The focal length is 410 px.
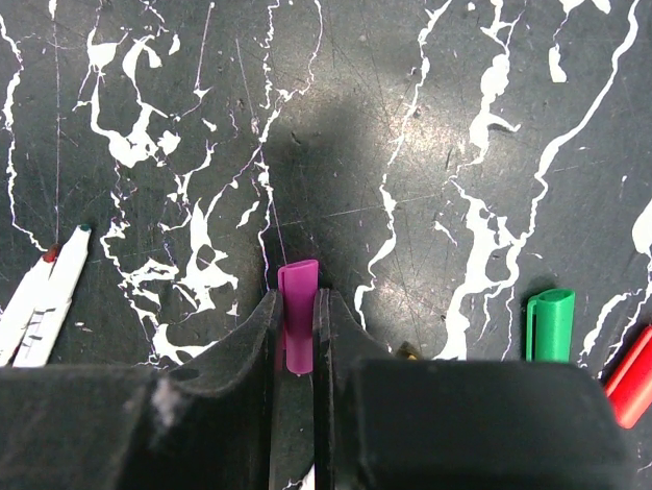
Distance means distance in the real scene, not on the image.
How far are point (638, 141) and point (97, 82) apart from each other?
0.181 m

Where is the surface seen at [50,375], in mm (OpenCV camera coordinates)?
(-22, 11, 32)

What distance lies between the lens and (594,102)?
13.4cm

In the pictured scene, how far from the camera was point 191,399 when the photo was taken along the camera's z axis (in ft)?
0.106

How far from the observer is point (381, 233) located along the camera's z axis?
14.5 cm

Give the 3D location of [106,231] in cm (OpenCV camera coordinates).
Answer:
(-7.9, -0.5, 14.7)

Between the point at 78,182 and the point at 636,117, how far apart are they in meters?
0.190

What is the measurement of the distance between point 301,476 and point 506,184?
0.143 meters

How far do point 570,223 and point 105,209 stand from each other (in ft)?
0.539

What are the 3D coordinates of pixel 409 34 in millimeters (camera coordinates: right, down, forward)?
(26, -66, 129)

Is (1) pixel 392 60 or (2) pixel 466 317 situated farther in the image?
(2) pixel 466 317

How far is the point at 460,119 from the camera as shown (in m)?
0.135

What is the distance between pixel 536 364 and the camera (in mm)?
35

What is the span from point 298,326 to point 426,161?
0.073 meters

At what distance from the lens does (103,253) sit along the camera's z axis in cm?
14.9

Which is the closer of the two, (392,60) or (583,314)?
(392,60)

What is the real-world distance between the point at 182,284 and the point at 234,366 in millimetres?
83

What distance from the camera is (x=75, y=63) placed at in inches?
5.22

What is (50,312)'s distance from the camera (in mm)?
145

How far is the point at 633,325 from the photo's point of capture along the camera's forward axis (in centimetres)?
15.3

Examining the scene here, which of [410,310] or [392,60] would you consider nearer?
[392,60]
